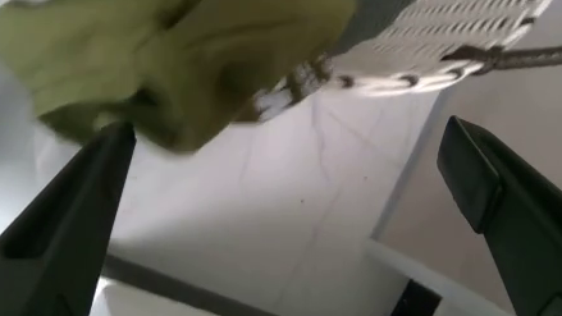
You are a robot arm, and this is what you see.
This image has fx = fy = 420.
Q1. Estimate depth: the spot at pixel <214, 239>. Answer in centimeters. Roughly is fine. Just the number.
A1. 76

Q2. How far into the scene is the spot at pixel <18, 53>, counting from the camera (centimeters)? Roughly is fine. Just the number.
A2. 17

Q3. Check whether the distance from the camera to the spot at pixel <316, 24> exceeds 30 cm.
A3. No

